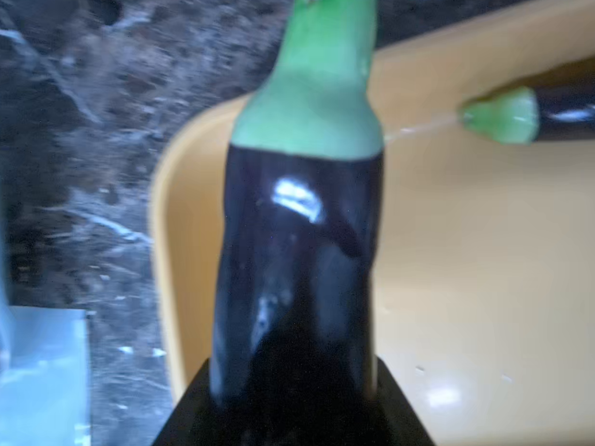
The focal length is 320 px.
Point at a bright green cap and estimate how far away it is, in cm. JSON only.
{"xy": [502, 116], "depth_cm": 17.7}
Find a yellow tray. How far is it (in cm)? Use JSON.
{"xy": [540, 337], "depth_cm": 18.9}
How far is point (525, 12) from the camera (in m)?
0.131
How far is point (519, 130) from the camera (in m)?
0.175
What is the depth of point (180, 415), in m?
0.071
